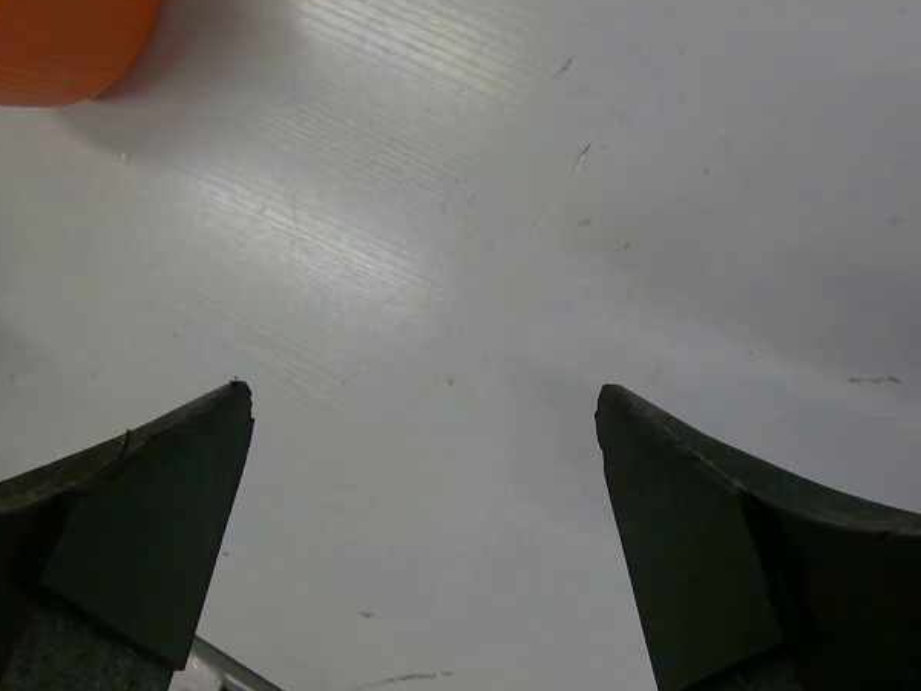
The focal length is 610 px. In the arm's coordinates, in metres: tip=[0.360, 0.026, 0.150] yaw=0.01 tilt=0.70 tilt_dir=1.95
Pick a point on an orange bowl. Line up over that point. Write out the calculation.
Orange bowl: pixel (68, 22)
Going straight down, the gripper lands at: (520, 296)
Offset right in the image ≈ -0.175 m
Offset up in the image ≈ 0.115 m
Image right, in the arm's axes = (cos(yaw), sin(yaw)) = (cos(0.01), sin(0.01)) = (1.000, 0.010)
Image up, in the arm's axes = (-sin(yaw), cos(yaw)) = (-0.010, 1.000)
Move = offset right · image right + offset up · image up = -0.175 · (1.000, 0.010) + 0.115 · (-0.010, 1.000) = (-0.176, 0.113) m
Goal = tip + move = (0.360, 0.026) + (-0.176, 0.113) = (0.184, 0.139) m
Distance to move = √((-0.176)² + 0.113²) = 0.209 m
Already lined up (within 0.02 m)? 0.209 ≥ 0.02, so no
